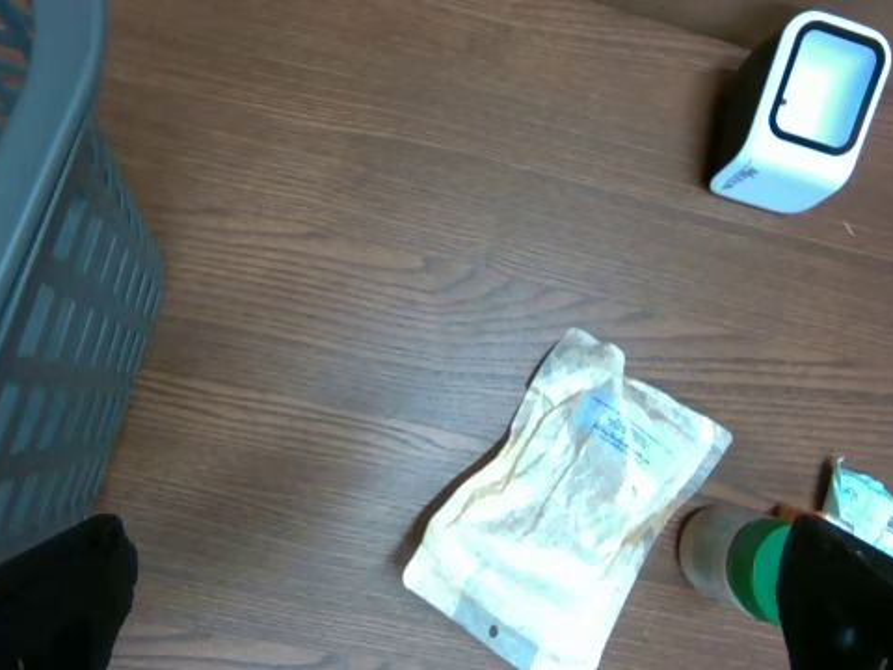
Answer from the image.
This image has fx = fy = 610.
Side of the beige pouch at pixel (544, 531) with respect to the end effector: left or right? The beige pouch at pixel (544, 531)? right.
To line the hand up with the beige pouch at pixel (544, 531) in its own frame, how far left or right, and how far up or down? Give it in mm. The gripper should go 80 millimeters to the right and 230 millimeters down.
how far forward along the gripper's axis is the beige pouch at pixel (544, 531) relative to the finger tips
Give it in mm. It's 243 millimeters.
